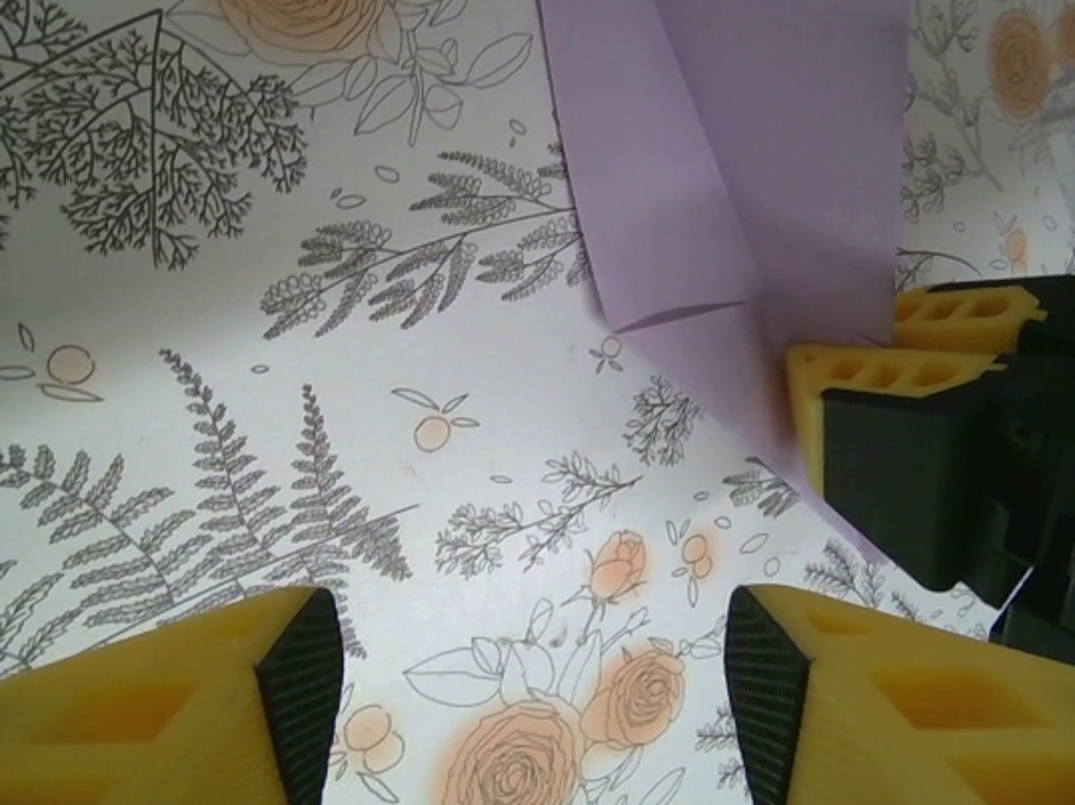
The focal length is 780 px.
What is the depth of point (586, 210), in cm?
19.4
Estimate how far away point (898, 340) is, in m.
0.206
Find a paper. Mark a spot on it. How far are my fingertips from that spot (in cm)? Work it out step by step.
Where the fingertips would meet: at (533, 621), depth ≈ 9.4 cm
Paper: at (726, 54), depth ≈ 20.4 cm
Ahead = object depth - fingertip depth = 20.4 - 9.4 = 11.0 cm
Right of the fingertips ≈ 5.3 cm
Down from the fingertips ≈ -10.8 cm
Total distance = √(ahead² + right² + down²) = √(11.0² + 5.3² + (-10.8)²) = 16.3 cm
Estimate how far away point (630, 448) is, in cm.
20.4
